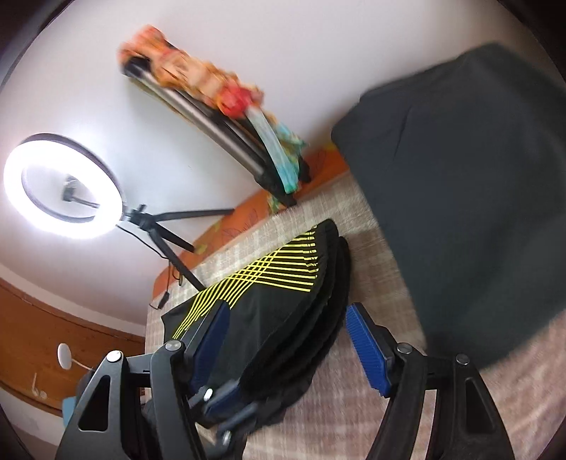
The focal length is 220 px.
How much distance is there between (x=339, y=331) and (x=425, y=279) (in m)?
0.088

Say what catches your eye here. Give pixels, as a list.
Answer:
- tripod (60,184)
- pants (279,318)

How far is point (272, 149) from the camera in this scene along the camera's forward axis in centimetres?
21.7

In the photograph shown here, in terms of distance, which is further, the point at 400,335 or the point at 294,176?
the point at 294,176

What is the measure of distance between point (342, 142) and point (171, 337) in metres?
0.474

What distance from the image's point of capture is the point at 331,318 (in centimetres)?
16.7

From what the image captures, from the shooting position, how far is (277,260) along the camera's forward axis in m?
0.250

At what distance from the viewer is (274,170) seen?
0.244 metres

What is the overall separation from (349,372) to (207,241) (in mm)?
380

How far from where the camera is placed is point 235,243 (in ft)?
1.177

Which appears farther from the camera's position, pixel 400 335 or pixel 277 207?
pixel 277 207

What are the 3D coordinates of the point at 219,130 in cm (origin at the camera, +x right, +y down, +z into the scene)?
(-7.1, -12.2, 20.5)

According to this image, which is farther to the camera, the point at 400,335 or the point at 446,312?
the point at 400,335

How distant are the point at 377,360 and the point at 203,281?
365 millimetres

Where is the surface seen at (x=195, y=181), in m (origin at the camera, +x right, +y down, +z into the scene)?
(-0.154, -0.107, 0.342)

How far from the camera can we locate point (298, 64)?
0.640 feet

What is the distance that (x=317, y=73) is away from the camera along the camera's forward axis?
0.680 ft

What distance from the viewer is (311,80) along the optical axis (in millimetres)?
216
